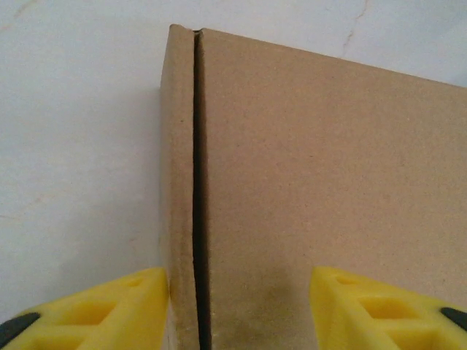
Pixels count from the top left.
gripper advance to level with the box at <306, 160> - 3.5 cm.
Wrist image vertical direction from the gripper's centerline for the box at <306, 160> - Up.
